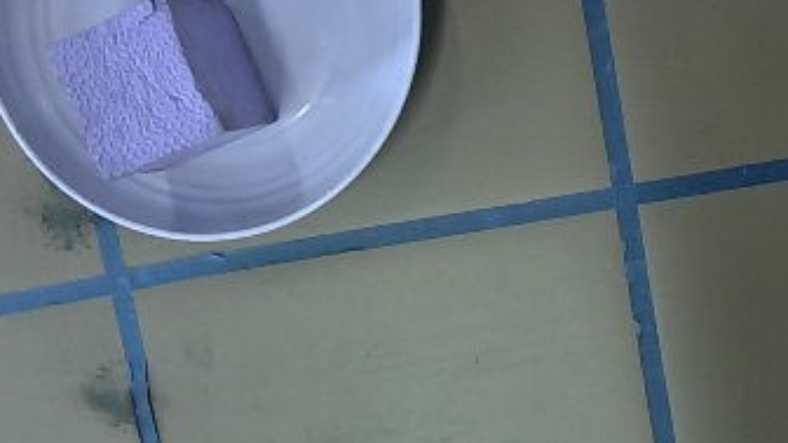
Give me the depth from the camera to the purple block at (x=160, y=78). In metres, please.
about 0.424 metres
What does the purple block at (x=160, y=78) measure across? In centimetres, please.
about 7.4 centimetres
